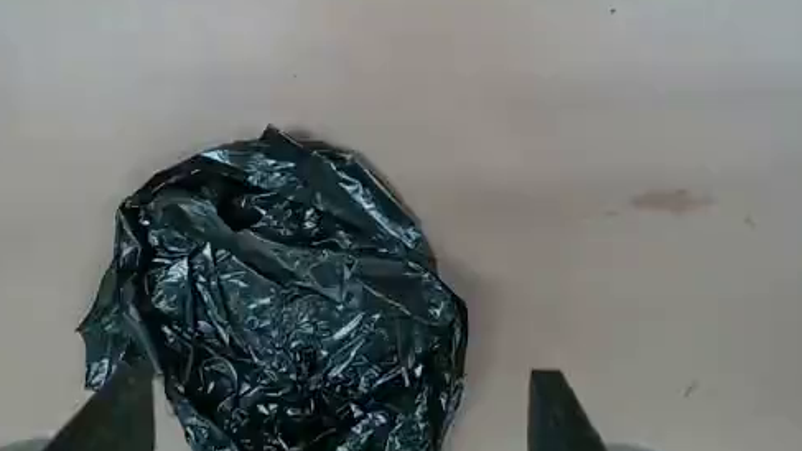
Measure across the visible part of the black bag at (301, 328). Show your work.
Real size ≈ 37.1 cm
Edges: (127, 200), (446, 436)
Size in pixels = sqrt((446 - 127)^2 + (436 - 200)^2) = 397 px
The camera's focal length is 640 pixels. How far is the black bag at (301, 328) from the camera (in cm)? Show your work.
Depth = focal length * real size / size in pixels = 640 * 37.1 / 397 = 59.8 cm
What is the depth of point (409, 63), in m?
0.594
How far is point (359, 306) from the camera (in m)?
0.526
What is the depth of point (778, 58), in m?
0.601
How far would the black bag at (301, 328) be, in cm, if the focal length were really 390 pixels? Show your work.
Depth = focal length * real size / size in pixels = 390 * 37.1 / 397 = 36.4 cm
